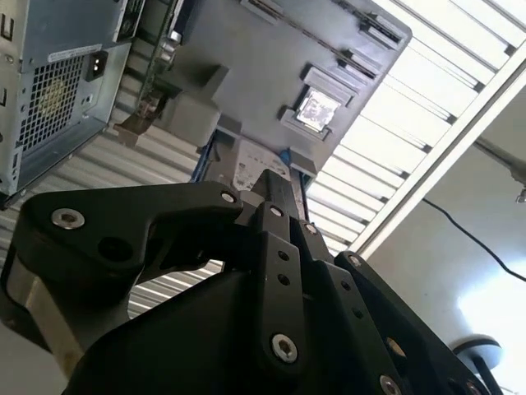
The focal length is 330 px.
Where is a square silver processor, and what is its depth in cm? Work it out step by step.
Position in the image: (316, 110)
Endpoints: (308, 125), (326, 94)
Size in the image = √((326 - 308)² + (125 - 94)²) = 36 px
Physical size ≈ 3.5 cm
Depth = focal length · physical size / size in the image = 330 · 3.5 / 36 = 32.1 cm
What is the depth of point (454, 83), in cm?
33.8
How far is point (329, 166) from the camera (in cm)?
39.0
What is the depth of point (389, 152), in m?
0.380
